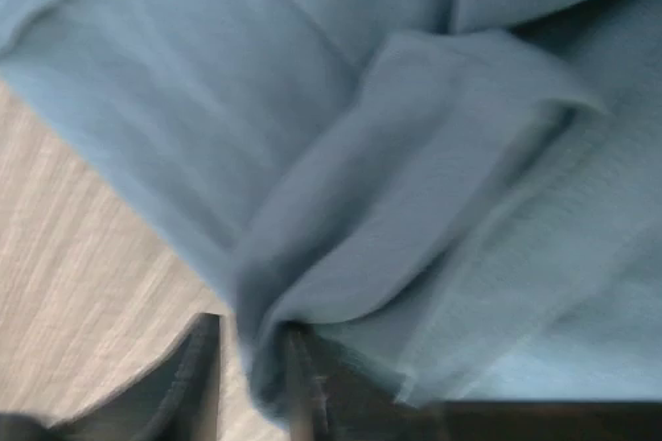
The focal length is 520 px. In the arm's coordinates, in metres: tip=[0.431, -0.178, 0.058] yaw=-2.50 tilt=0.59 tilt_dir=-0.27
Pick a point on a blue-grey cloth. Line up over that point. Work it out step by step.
Blue-grey cloth: at (408, 148)
Going straight down, the gripper lands at: (259, 318)
Gap right in the picture ≈ 0.036 m
Gap up in the picture ≈ 0.049 m
Picture right, in the arm's axes = (cos(yaw), sin(yaw)) = (cos(-2.50), sin(-2.50)) = (-0.801, -0.598)
Picture up, in the arm's axes = (-sin(yaw), cos(yaw)) = (0.598, -0.801)
Move = gap right · picture right + gap up · picture up = 0.036 · (-0.801, -0.598) + 0.049 · (0.598, -0.801) = (0.000, -0.061) m
Target = tip + move = (0.431, -0.178) + (0.000, -0.061) = (0.431, -0.239) m
Distance to move = √(0.000² + (-0.061)²) = 0.061 m
Lined up already (within 0.02 m)? 0.061 ≥ 0.02, so no
